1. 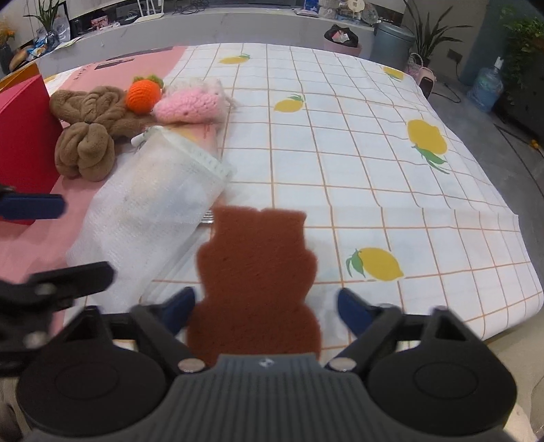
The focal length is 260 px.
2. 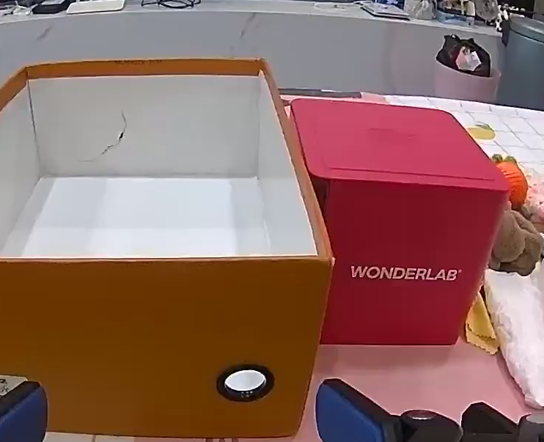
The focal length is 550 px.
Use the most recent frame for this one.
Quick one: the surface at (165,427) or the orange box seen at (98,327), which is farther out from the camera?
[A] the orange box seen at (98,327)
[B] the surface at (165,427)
[B]

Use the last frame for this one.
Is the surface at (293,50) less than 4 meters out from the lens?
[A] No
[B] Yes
[B]

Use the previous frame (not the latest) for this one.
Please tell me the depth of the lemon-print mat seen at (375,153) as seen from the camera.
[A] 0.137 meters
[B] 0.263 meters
[B]

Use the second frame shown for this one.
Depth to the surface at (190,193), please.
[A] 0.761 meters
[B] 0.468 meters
[B]

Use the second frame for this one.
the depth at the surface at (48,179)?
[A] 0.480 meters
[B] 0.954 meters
[A]

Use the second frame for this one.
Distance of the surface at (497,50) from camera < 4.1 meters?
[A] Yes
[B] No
[A]

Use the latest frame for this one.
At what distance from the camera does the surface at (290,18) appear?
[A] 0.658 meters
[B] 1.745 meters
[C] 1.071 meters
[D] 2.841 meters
[B]

